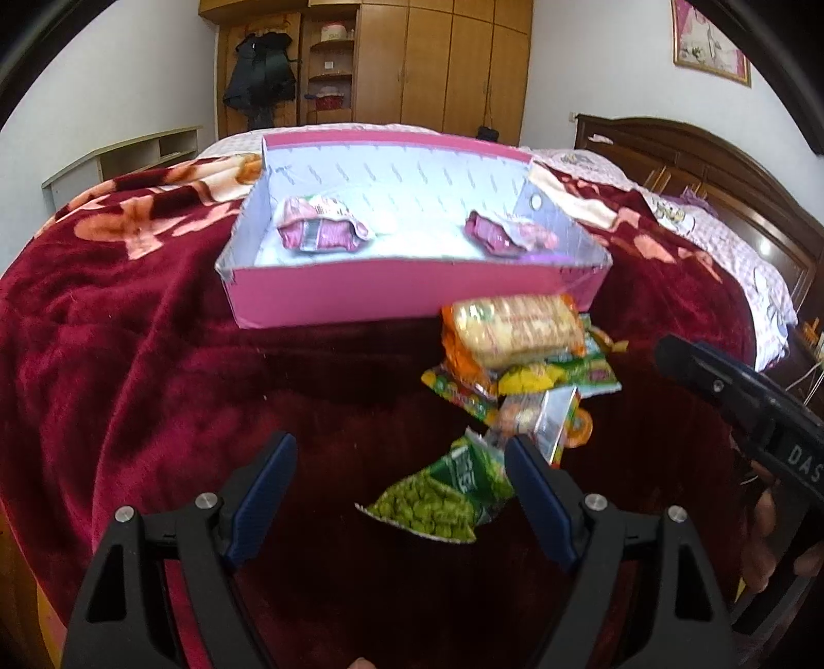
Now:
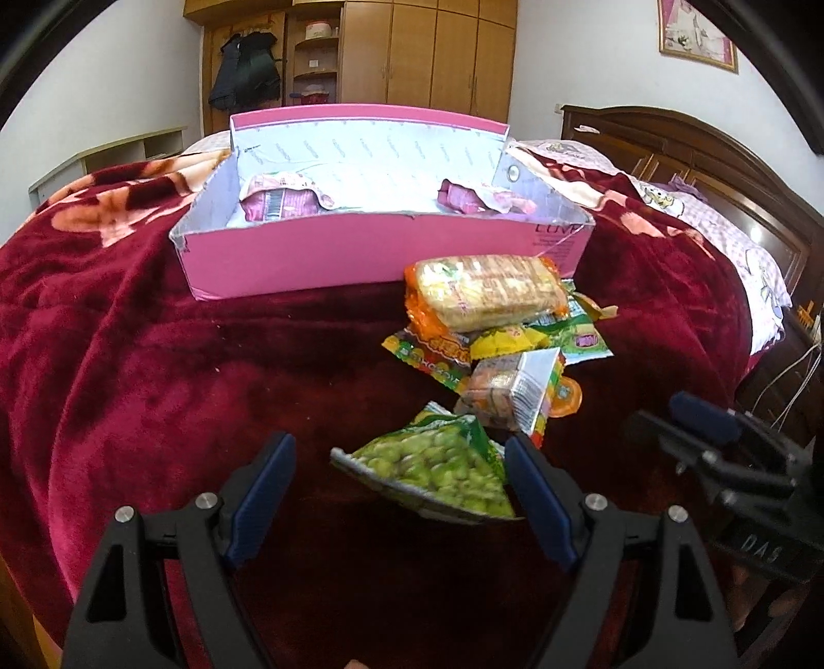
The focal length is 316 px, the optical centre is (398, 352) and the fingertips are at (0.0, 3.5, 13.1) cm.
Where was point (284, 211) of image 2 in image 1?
[321, 238]
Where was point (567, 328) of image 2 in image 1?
[582, 363]
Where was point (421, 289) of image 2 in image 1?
[458, 332]
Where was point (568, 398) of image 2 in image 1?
[581, 428]
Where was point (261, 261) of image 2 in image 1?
[306, 296]
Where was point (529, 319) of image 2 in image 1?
[550, 356]
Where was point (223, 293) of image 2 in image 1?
[266, 323]
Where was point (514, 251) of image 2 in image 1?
[538, 290]
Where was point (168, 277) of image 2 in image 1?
[207, 301]
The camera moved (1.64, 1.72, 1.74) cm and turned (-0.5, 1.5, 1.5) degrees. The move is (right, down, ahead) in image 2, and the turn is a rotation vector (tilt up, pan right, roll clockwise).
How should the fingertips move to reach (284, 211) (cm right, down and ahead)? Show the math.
Same point in image 1: (321, 238)
Lens distortion: too large to triangulate
Depth by eye ~ 20.3 cm
Right of the camera ~ -8.3 cm
Down from the camera ~ -10.3 cm
Offset = (right, down, depth) - fingertips = (-8.3, -10.3, 20.3) - (0.0, 3.5, 13.1) = (-8.3, -13.8, 7.2) cm
Between the fingers? no
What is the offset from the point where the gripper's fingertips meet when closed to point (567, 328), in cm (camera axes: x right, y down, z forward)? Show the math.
Same point in image 1: (582, 363)
Lens distortion: too large to triangulate
Depth by eye ~ 16.6 cm
Right of the camera ~ 9.9 cm
Down from the camera ~ -1.4 cm
Offset = (right, down, depth) - fingertips = (9.9, -1.4, 16.6) - (0.0, 3.5, 13.1) = (9.9, -4.9, 3.5) cm
Between the fingers? no
